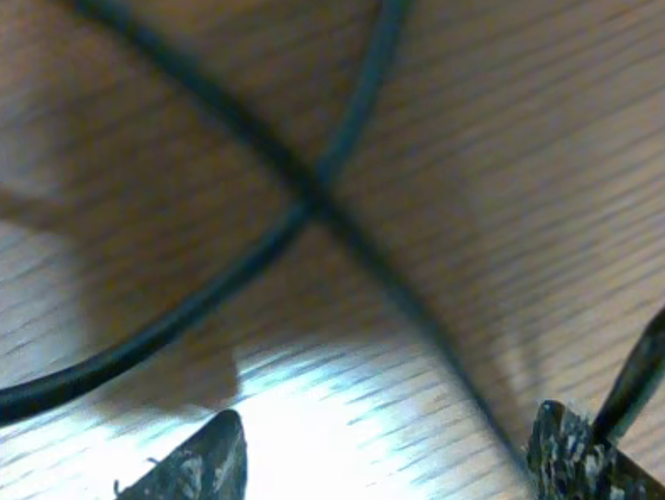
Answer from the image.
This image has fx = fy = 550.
depth reading for pixel column 220, row 41 ... 0.098 meters
measured depth of pixel column 318, row 65 ... 0.101 meters
less depth (pixel column 603, row 448 vs pixel column 266, row 178) ... Pixel column 603, row 448
